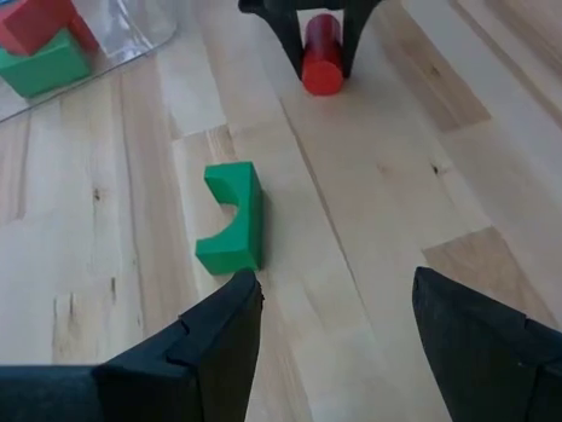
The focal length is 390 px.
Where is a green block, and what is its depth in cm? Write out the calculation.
Location: (48, 70)
Edge pixels: (3, 77), (81, 51)
Size in pixels = √((81 - 3)² + (77 - 51)²) = 82 px
Real size ≈ 6.3 cm
Distance = focal length · real size / size in pixels = 390 · 6.3 / 82 = 30.0 cm
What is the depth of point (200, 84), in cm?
32.2
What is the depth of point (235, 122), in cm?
29.5
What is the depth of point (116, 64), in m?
0.35
